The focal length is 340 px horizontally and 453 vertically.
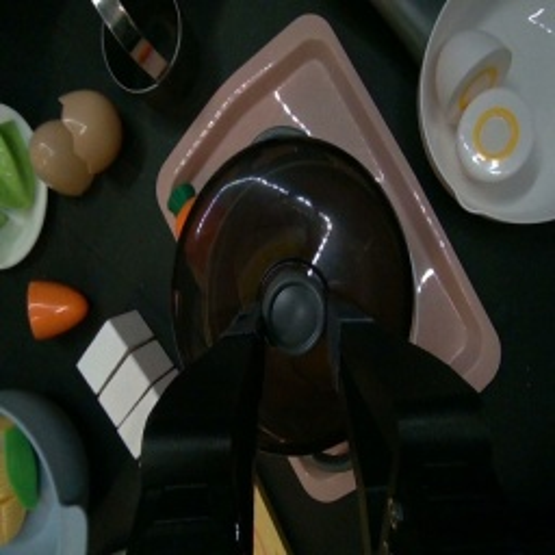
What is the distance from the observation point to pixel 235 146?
0.270 m

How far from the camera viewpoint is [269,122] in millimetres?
265

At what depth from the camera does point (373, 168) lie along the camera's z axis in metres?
0.252

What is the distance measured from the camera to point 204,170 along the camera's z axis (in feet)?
0.902

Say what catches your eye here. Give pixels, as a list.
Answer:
- metal ring (135,33)
- fried egg (499,109)
- pink three-cornered pan (304,79)
- dark glossy domed pot lid (326,228)
- round knob (295,311)
